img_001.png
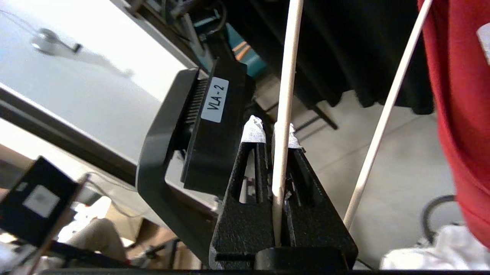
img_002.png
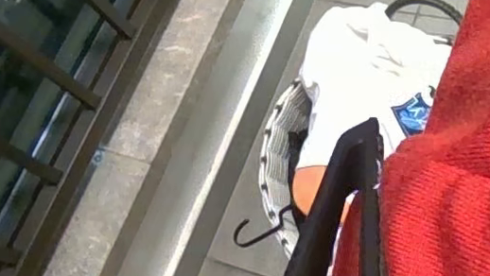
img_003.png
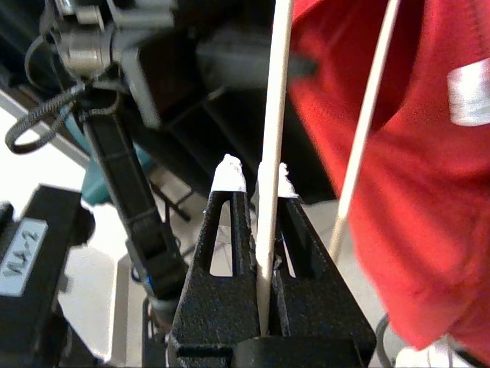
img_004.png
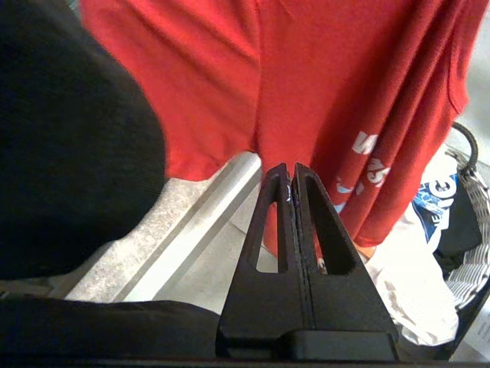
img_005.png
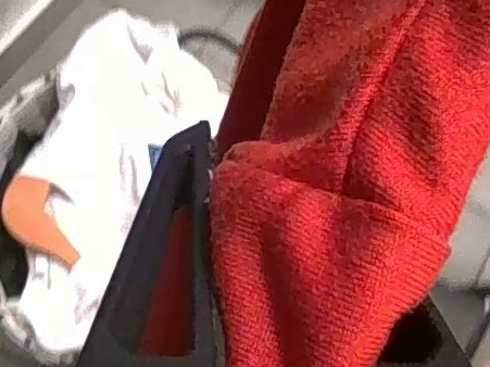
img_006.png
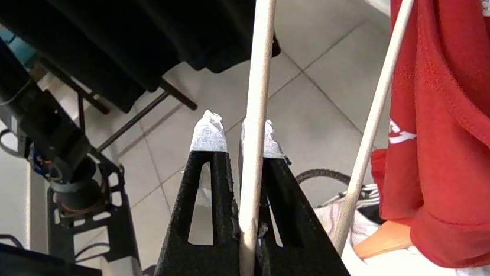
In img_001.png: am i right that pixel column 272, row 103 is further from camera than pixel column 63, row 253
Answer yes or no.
Yes.
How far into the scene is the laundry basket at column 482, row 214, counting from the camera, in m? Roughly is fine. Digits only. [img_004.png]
0.63
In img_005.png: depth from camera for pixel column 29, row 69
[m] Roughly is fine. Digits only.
1.19
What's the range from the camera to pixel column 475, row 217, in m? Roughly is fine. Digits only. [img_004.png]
0.64
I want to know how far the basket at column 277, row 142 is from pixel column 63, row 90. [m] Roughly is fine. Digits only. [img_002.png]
0.35
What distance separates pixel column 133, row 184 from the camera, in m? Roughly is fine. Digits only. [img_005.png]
0.77
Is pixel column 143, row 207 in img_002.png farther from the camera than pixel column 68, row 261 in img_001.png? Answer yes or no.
No.
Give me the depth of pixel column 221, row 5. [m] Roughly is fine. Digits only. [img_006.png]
0.51
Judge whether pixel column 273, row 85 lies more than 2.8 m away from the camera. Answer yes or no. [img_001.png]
No.
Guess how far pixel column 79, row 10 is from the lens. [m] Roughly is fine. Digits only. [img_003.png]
0.27
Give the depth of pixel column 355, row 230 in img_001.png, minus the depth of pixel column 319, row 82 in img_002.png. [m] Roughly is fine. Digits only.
0.14
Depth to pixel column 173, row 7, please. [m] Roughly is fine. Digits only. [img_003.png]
0.24
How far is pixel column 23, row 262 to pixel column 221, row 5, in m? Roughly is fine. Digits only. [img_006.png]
0.38
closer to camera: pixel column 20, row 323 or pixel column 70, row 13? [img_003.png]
pixel column 20, row 323
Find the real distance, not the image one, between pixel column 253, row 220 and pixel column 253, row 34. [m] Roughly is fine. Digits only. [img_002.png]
0.35
